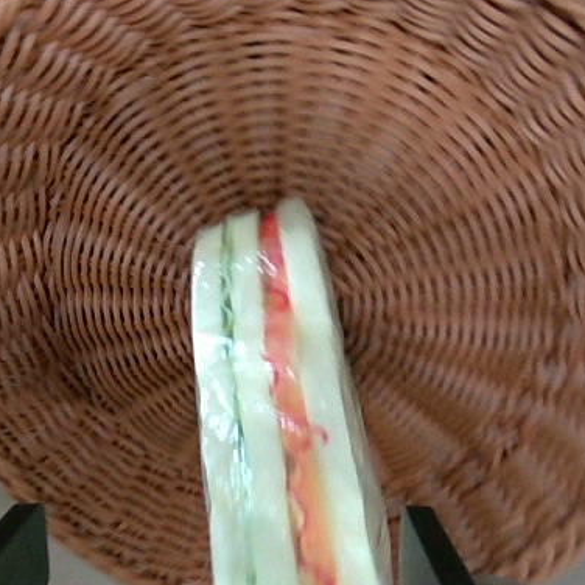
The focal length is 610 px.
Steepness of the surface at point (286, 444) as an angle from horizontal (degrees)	36
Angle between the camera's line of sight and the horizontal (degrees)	70
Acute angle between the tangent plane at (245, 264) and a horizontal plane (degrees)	52
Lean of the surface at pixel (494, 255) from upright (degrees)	85
